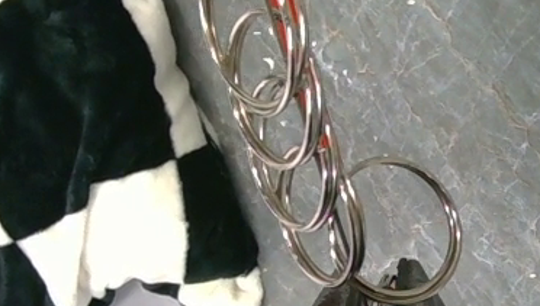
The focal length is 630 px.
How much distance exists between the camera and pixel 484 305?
38.0cm

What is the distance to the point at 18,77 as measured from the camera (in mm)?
471

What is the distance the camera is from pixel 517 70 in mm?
313

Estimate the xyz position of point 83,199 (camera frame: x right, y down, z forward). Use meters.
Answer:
(-0.129, 0.034, 0.475)

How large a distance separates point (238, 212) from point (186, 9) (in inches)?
6.78

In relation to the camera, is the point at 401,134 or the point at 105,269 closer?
the point at 401,134

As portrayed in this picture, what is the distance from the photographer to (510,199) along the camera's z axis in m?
0.34

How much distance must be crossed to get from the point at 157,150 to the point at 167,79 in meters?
0.06

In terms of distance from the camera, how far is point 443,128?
36.3cm

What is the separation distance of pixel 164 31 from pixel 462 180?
10.56 inches

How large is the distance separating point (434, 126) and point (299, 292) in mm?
230

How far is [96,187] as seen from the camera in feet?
1.56

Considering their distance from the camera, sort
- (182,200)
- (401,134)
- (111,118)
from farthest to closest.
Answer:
(182,200), (111,118), (401,134)

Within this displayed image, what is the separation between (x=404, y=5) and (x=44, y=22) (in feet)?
0.86

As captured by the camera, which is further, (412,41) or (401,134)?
(401,134)

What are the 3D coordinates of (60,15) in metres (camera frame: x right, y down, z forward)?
(-0.143, -0.096, 0.480)

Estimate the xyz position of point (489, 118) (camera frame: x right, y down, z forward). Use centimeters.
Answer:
(12.2, -2.0, 33.6)

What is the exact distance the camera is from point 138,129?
478 mm

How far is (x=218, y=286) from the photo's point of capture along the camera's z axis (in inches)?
22.62

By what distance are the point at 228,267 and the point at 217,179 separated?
77mm

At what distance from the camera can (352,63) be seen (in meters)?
0.41

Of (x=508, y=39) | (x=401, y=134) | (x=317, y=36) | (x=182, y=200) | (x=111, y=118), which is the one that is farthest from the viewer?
(x=182, y=200)

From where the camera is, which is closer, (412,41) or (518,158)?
(518,158)
